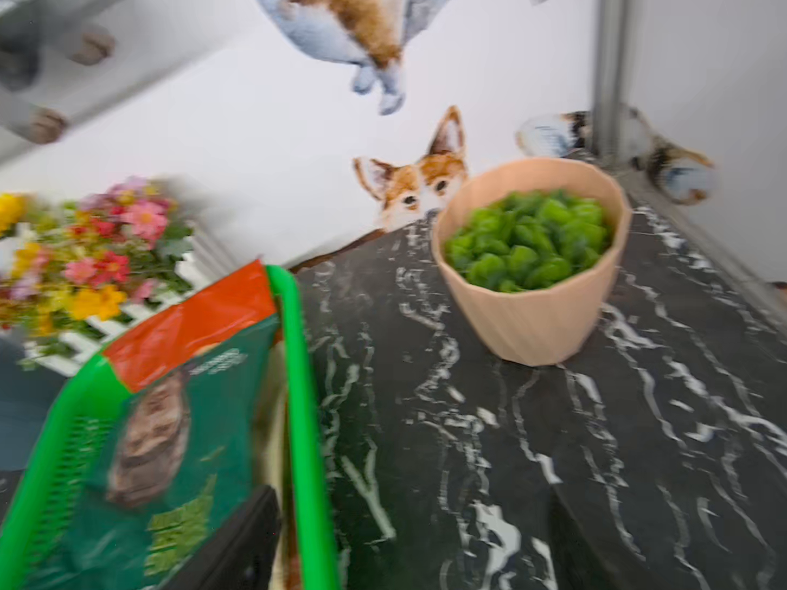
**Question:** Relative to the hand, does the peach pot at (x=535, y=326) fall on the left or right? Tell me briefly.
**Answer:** The peach pot at (x=535, y=326) lies to the gripper's right.

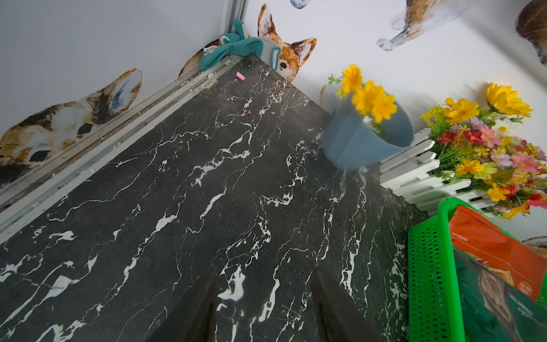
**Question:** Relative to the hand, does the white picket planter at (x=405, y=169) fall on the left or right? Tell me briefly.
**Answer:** The white picket planter at (x=405, y=169) lies to the gripper's right.

